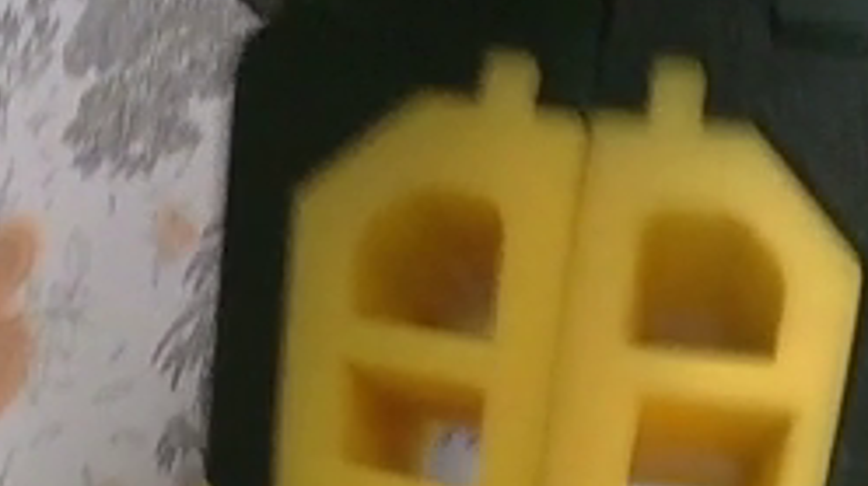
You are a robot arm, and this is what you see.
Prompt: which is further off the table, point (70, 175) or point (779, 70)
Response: point (779, 70)

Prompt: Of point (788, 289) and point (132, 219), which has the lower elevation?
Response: point (132, 219)

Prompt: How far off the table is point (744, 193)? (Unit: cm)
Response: approx. 22.7 cm

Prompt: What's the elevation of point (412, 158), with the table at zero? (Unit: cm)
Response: approx. 23.2 cm

